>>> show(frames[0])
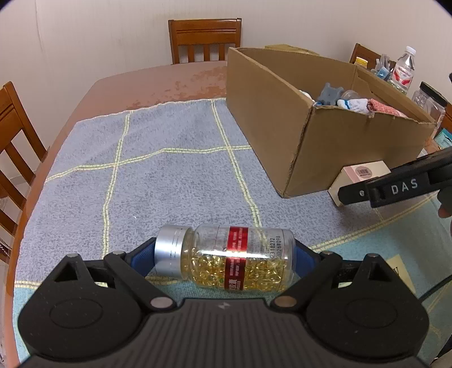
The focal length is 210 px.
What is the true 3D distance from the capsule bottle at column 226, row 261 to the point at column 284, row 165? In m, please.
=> 0.108 m
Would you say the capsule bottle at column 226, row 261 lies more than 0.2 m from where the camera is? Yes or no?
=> no
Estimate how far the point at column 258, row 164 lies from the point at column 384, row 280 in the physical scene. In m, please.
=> 0.196 m
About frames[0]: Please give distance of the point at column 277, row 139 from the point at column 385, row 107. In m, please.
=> 0.205 m
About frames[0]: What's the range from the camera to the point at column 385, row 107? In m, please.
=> 0.224 m
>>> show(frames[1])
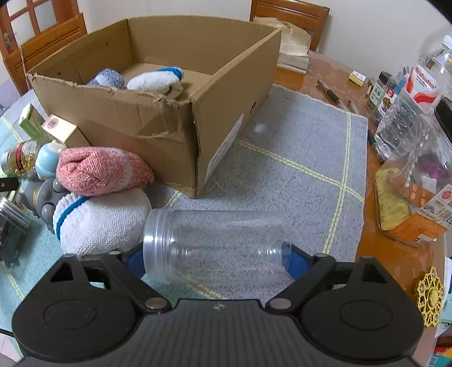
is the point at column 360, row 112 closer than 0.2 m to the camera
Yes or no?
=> no
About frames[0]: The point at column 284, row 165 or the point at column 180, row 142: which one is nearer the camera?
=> the point at column 284, row 165
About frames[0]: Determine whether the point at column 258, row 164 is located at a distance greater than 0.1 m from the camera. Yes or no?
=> yes
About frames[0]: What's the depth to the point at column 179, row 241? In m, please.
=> 0.128 m
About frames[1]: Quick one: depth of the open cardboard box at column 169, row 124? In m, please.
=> 0.116 m
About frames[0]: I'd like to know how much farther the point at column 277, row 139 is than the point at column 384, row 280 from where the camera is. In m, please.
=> 0.127 m
